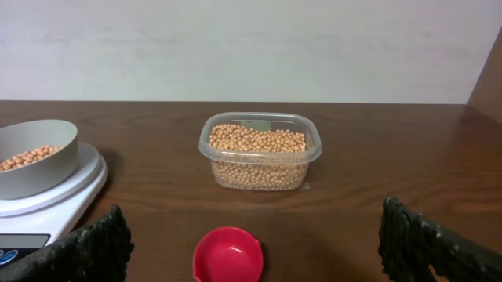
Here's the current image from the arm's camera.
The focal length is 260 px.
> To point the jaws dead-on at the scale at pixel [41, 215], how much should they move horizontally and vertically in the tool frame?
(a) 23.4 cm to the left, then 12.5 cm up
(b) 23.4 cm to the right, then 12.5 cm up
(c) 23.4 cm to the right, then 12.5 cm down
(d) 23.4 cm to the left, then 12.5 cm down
d
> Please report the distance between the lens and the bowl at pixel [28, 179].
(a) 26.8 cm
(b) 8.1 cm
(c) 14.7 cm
a
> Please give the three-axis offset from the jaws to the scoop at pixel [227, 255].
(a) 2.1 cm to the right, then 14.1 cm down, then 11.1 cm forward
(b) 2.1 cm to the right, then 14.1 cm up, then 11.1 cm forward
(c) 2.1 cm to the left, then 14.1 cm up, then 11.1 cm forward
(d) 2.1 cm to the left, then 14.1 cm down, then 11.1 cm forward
d
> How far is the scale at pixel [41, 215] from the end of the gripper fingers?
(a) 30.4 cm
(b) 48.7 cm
a
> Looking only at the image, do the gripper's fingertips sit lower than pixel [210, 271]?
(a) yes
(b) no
b
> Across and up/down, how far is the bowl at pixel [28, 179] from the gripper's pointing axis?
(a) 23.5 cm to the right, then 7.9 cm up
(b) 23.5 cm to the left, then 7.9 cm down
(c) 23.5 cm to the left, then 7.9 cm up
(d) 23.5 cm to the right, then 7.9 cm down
b
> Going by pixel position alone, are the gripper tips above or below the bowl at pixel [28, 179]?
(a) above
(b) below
b
